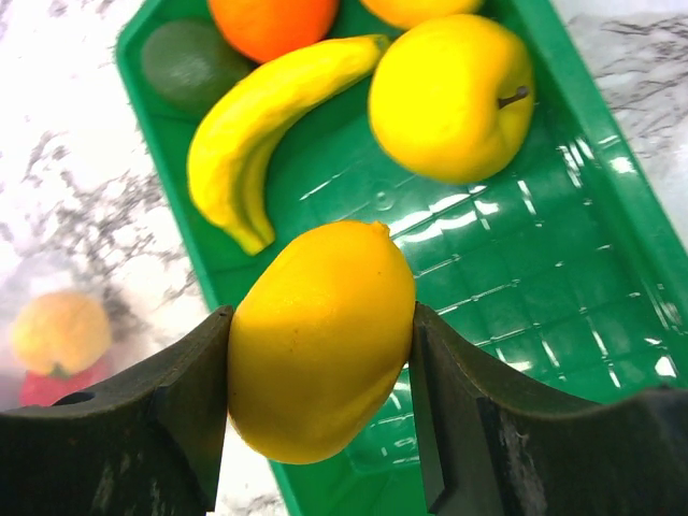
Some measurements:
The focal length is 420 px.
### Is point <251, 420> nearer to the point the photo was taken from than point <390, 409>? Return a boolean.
true

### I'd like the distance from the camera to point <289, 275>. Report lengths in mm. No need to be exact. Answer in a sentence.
The estimated depth of point <289, 275> from the camera is 123 millimeters.

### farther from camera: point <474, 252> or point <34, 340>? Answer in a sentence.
Between point <34, 340> and point <474, 252>, the one that lies farther from the camera is point <34, 340>.

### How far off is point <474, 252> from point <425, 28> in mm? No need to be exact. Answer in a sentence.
The direct distance between point <425, 28> and point <474, 252> works out to 122 millimeters.

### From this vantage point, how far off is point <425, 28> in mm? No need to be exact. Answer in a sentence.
Measured from the camera, point <425, 28> is 187 millimeters away.

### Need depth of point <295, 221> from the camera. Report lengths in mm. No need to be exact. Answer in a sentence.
The distance between the camera and point <295, 221> comes out to 309 millimeters.

